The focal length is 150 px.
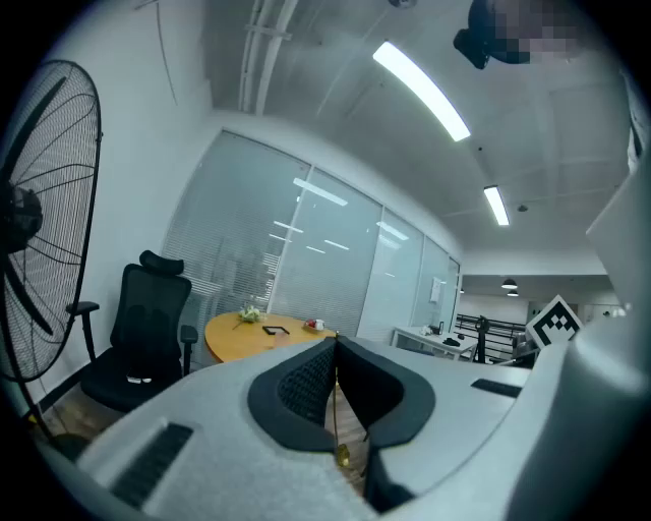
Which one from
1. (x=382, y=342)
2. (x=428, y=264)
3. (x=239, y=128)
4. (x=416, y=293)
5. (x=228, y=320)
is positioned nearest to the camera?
(x=228, y=320)

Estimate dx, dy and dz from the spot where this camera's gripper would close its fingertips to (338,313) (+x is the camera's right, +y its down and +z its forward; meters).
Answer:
(0.092, 0.543, 1.566)

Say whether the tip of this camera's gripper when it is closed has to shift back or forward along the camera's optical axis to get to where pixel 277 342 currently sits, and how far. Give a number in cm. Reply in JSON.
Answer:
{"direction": "forward", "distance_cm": 59.6}

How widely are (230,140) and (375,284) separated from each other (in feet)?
7.85

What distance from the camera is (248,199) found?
131.5 centimetres

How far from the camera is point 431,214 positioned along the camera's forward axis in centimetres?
266.4

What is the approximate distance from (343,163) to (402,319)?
2400 mm

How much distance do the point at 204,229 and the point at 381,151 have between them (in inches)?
106.06

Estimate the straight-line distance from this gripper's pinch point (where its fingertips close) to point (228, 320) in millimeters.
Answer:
1078

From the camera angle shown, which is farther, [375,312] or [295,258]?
[375,312]

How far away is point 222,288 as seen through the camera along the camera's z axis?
119.9 cm

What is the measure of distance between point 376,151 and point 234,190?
84.80 inches

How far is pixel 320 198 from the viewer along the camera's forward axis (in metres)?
1.64

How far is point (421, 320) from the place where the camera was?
7.913 ft

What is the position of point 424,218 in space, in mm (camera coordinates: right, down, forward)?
(1765, -798, 2527)

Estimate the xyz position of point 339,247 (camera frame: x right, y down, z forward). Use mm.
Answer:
(111, -151, 1716)

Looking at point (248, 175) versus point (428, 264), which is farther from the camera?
point (428, 264)

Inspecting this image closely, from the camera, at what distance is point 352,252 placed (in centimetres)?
178.9

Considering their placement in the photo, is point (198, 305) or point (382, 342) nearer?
point (198, 305)

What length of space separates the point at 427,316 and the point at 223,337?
3106mm

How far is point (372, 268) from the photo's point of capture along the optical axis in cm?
192.2

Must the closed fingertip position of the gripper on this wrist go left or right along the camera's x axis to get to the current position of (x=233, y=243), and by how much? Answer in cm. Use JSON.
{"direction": "left", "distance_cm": 87.7}

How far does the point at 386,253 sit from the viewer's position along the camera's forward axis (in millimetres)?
2034

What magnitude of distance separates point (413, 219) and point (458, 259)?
206.7 centimetres

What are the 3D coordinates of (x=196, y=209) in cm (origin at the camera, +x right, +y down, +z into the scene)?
(-120.1, -47.3, 109.7)

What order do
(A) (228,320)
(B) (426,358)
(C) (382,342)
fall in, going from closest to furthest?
(B) (426,358)
(A) (228,320)
(C) (382,342)

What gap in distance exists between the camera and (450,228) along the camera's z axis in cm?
302.8
